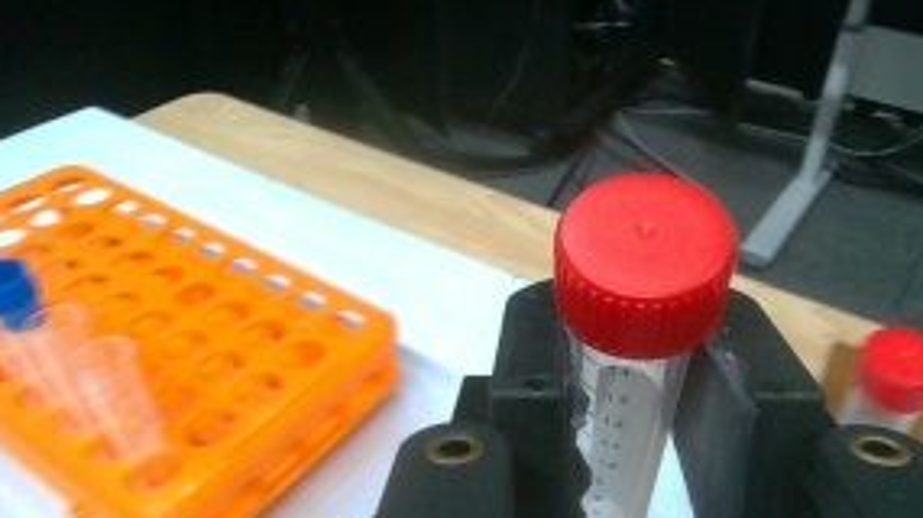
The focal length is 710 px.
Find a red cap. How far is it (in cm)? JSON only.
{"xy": [646, 231], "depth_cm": 7.3}
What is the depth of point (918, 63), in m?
1.43
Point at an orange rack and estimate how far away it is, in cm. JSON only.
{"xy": [263, 344], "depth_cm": 29.2}
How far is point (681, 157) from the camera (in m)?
1.81
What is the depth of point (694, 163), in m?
1.79
